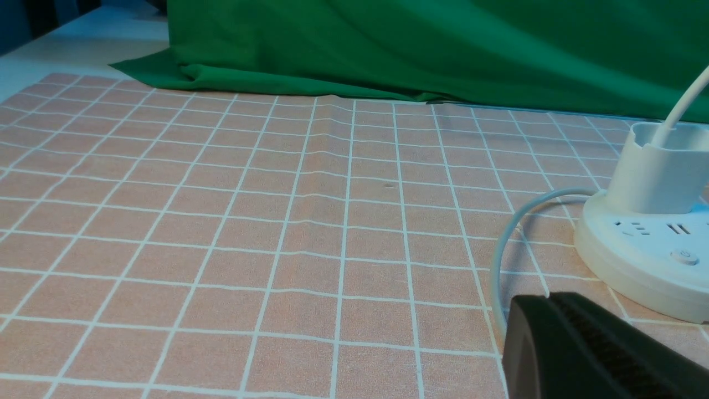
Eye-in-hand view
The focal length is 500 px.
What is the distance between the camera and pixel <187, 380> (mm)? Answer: 268 millimeters
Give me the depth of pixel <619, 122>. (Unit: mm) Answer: 604 millimeters
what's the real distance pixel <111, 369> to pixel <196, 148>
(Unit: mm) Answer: 257 millimeters
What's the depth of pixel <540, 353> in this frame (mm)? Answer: 92 millimeters
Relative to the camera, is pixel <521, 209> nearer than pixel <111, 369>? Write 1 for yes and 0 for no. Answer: 0
